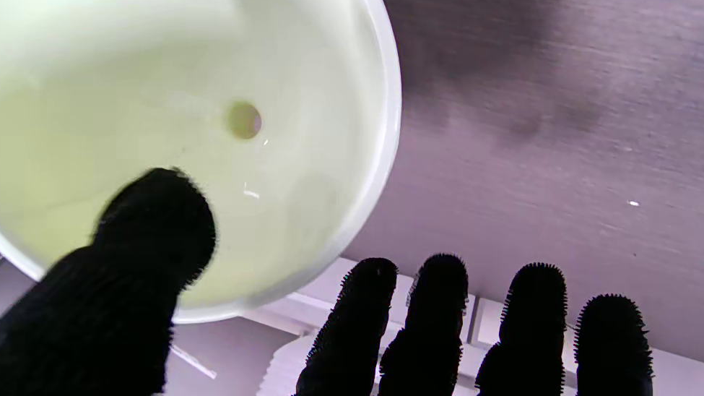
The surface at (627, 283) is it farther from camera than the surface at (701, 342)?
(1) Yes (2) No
(2)

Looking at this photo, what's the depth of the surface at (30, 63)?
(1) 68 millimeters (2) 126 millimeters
(2)

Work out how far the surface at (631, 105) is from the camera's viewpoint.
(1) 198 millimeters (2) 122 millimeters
(2)

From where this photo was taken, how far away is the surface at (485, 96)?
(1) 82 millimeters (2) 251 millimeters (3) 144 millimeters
(3)

